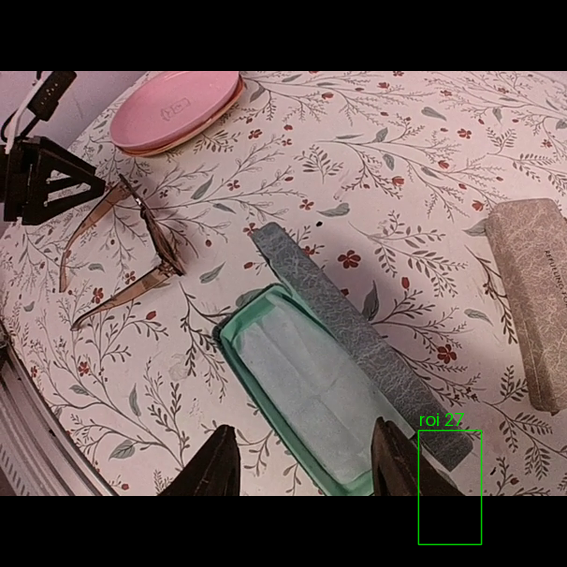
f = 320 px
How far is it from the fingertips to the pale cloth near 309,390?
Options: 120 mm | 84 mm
120 mm
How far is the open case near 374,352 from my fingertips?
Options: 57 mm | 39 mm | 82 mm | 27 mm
57 mm
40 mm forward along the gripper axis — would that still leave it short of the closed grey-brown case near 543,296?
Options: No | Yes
Yes
